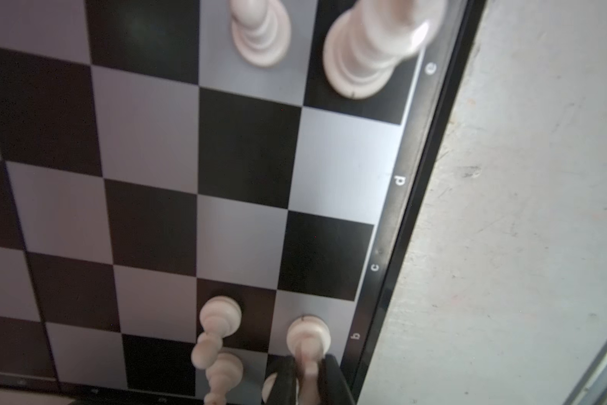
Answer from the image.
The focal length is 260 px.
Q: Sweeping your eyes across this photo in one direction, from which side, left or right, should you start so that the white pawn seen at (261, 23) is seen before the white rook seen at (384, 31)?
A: left
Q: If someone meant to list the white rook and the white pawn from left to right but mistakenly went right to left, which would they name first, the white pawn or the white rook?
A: the white rook
